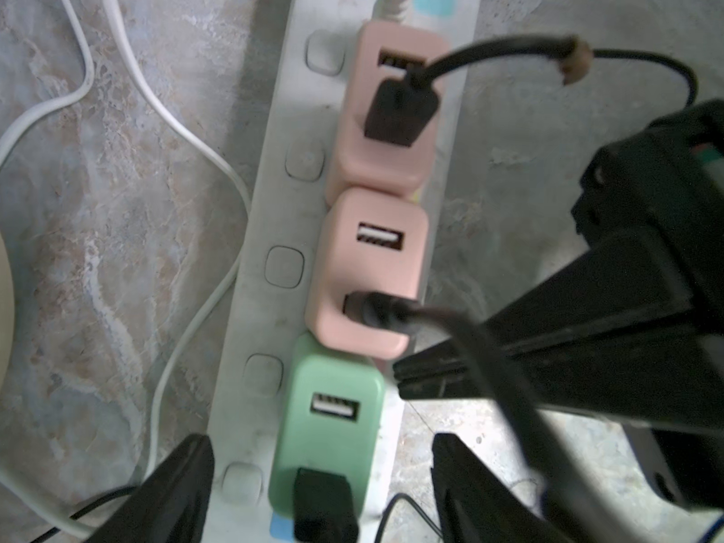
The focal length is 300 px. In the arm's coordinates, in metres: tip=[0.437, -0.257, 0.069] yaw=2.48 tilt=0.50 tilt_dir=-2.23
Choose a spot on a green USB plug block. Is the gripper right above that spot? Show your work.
Green USB plug block: at (328, 434)
Going straight down, the gripper lands at: (321, 448)
Gap right in the image ≈ 0.002 m
Gap up in the image ≈ 0.012 m
Image right, in the arm's axes = (cos(yaw), sin(yaw)) = (cos(2.48), sin(2.48)) = (-0.789, 0.614)
Image up, in the arm's axes = (-sin(yaw), cos(yaw)) = (-0.614, -0.789)
Move = gap right × image right + gap up × image up = 0.002 × (-0.789, 0.614) + 0.012 × (-0.614, -0.789) = (-0.009, -0.008) m
Target = tip + move = (0.437, -0.257) + (-0.009, -0.008) = (0.428, -0.265) m
Distance to move = √((-0.009)² + (-0.008)²) = 0.012 m
Lined up (within 0.02 m)? 0.012 < 0.02, so yes
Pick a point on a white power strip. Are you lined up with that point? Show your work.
White power strip: at (288, 206)
Going straight down, the gripper lands at: (321, 448)
Gap right in the image ≈ -0.013 m
Gap up in the image ≈ 0.079 m
Image right, in the arm's axes = (cos(yaw), sin(yaw)) = (cos(2.48), sin(2.48)) = (-0.789, 0.614)
Image up, in the arm's axes = (-sin(yaw), cos(yaw)) = (-0.614, -0.789)
Move = gap right × image right + gap up × image up = -0.013 × (-0.789, 0.614) + 0.079 × (-0.614, -0.789) = (-0.038, -0.070) m
Target = tip + move = (0.437, -0.257) + (-0.038, -0.070) = (0.399, -0.327) m
Distance to move = √((-0.038)² + (-0.070)²) = 0.080 m
Lined up (within 0.02 m)? 0.080 ≥ 0.02, so no
